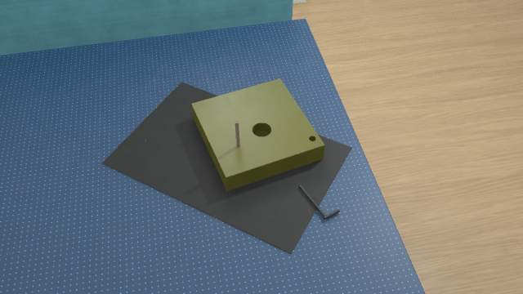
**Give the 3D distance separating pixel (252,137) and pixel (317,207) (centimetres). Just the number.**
16.7

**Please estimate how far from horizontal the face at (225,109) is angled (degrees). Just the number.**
0

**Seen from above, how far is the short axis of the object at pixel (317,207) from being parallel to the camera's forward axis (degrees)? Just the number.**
59

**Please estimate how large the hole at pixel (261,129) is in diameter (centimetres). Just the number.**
3.4

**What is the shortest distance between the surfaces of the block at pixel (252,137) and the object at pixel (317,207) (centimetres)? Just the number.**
3.9

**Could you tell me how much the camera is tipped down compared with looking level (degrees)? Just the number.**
49

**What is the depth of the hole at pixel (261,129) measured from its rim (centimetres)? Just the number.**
2.0

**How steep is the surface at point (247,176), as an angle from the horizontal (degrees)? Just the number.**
90

